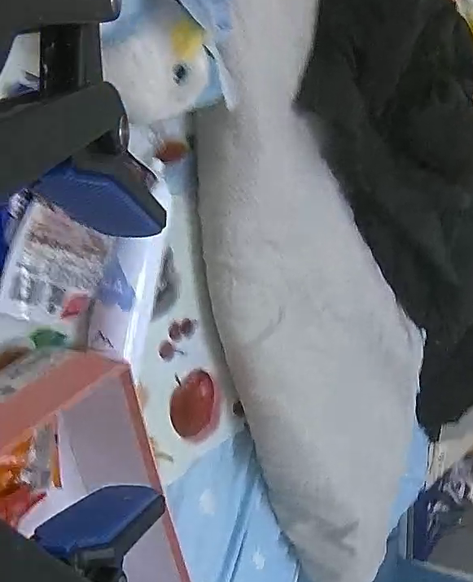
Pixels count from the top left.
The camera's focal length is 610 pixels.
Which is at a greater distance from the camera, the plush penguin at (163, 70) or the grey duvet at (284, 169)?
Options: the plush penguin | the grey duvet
the grey duvet
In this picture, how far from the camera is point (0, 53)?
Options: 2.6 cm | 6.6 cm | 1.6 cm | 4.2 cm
6.6 cm
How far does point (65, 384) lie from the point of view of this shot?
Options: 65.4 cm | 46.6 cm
46.6 cm
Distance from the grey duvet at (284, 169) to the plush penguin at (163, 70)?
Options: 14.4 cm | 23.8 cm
23.8 cm
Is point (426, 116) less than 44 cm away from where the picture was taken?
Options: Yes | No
No
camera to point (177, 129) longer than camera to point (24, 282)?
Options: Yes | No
Yes
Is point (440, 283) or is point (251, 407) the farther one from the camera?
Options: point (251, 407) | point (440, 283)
point (440, 283)
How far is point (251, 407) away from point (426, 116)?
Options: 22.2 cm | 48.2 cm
48.2 cm
